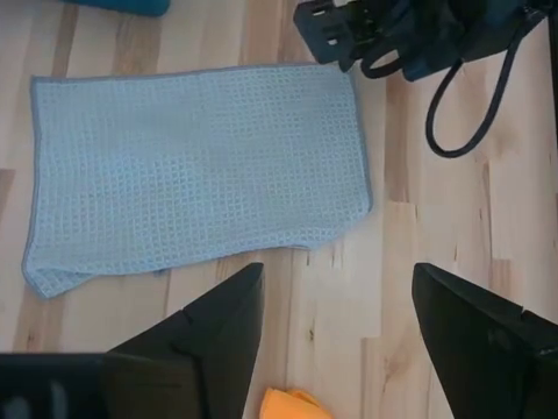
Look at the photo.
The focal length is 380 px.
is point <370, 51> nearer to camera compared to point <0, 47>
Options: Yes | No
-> Yes
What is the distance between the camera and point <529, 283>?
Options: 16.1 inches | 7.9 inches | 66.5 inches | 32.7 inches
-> 16.1 inches
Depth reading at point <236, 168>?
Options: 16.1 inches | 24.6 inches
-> 16.1 inches
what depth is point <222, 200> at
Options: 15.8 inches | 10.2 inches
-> 15.8 inches
